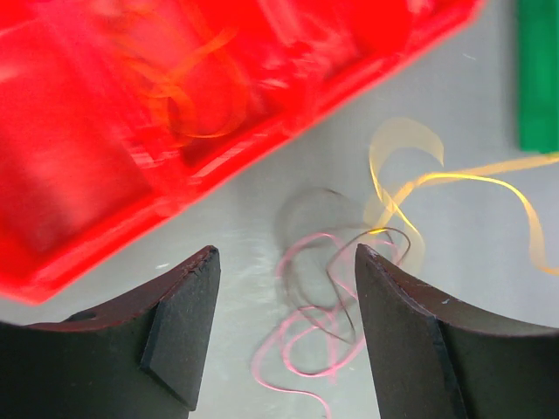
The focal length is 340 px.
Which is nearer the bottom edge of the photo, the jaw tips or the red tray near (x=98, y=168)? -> The jaw tips are closer to the bottom edge than the red tray near (x=98, y=168).
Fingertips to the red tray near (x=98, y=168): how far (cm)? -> Looks like 19.5 cm.
